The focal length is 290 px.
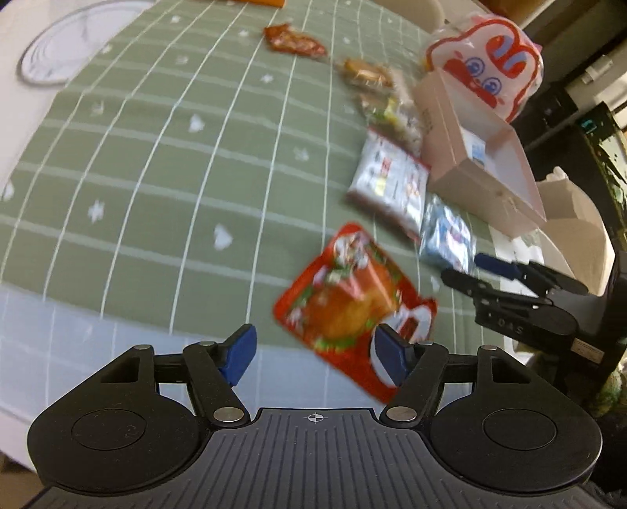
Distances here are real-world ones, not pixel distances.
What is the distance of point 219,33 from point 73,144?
231 mm

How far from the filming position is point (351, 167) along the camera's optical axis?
0.901 feet

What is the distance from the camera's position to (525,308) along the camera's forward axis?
0.179m

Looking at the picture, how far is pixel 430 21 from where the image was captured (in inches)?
25.04

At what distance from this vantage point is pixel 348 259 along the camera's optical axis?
222mm

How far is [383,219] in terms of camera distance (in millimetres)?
268

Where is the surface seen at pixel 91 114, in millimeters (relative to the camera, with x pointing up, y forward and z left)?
(129, 182, 199)

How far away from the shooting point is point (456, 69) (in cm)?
38.1

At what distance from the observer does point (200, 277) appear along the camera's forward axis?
18.8 cm

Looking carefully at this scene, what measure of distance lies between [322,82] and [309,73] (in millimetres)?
21

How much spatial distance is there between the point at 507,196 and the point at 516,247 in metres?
0.124

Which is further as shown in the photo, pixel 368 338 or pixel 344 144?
pixel 344 144

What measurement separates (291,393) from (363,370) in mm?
60

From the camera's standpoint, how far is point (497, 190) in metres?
0.289

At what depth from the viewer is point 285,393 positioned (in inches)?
7.30

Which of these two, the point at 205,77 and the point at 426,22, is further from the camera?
the point at 426,22

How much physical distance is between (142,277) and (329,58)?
1.179ft

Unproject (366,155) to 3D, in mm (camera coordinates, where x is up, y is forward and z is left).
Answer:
(98, 265, -50)

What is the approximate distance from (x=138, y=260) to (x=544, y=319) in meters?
0.292

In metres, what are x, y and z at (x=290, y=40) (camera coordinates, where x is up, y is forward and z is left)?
(0.279, 0.299, 0.030)

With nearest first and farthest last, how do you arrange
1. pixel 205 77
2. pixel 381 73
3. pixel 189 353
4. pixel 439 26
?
pixel 189 353, pixel 205 77, pixel 381 73, pixel 439 26

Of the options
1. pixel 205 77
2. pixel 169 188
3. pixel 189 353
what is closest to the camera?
pixel 189 353

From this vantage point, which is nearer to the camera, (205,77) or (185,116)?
(185,116)
